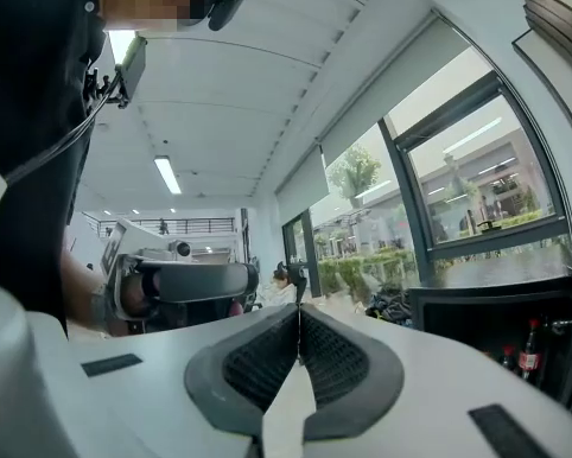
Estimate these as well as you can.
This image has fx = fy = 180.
Find the depth of point <309, 247>. Measure in feet. A rough figure will do. approximately 9 feet
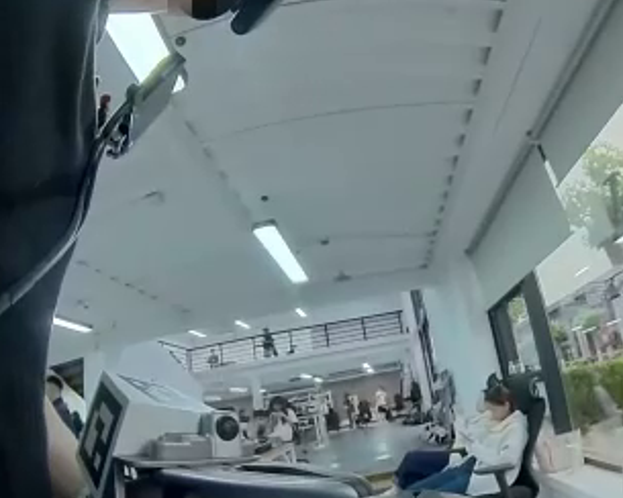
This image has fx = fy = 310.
Find the depth of the chair seen at <525, 447>. Measure in feet. A rough figure will do. approximately 4 feet
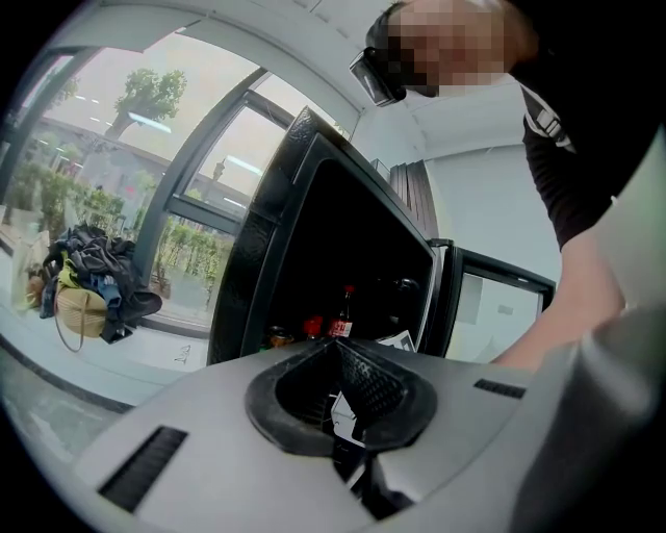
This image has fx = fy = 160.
Find the depth of point <462, 322>. Measure in feet. A rough figure will do. approximately 1 foot
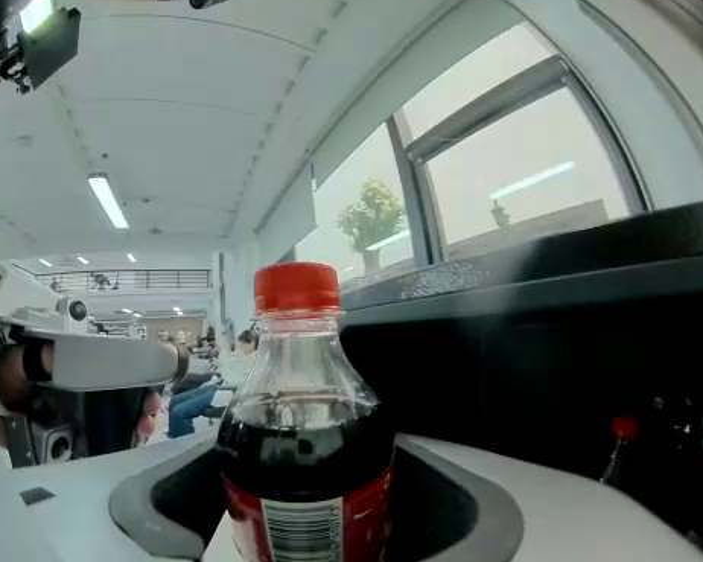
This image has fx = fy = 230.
Find the depth of point <358, 277>. Measure in feet. A rough figure will do. approximately 5 feet
